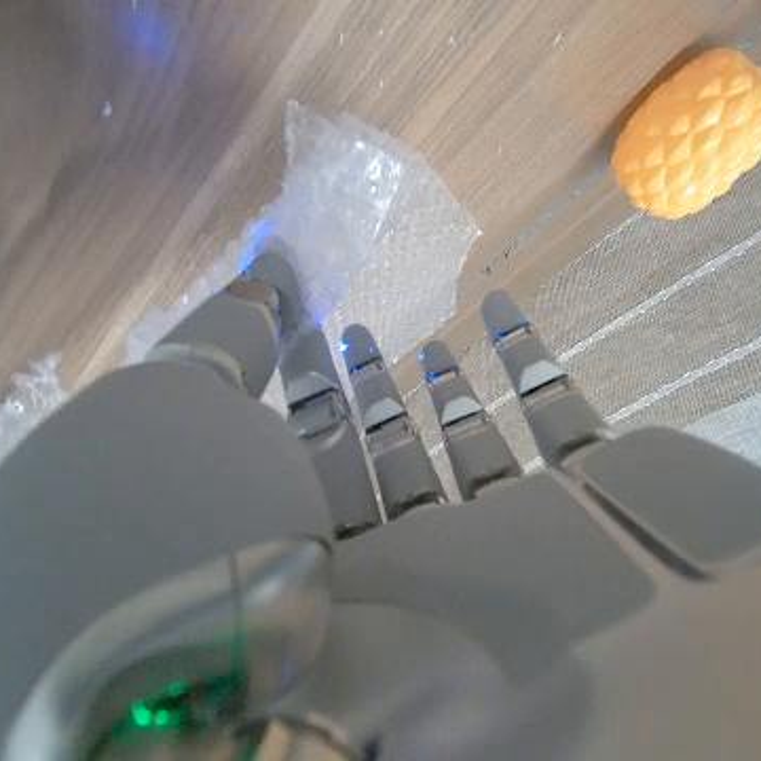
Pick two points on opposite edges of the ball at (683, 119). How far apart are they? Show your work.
Actual size ≈ 8.0 cm
Opposite edges: (654, 88), (738, 178)
Size in the image = √((738 - 654)² + (178 - 88)²) = 123 px
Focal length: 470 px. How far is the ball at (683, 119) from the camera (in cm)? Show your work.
Depth = focal length · actual size / size in the image = 470 · 8.0 / 123 = 30.6 cm
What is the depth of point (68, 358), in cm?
23.5
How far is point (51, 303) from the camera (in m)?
0.197
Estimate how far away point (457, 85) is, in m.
0.219
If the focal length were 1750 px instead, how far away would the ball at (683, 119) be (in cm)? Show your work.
Depth = focal length · actual size / size in the image = 1750 · 8.0 / 123 = 113.8 cm
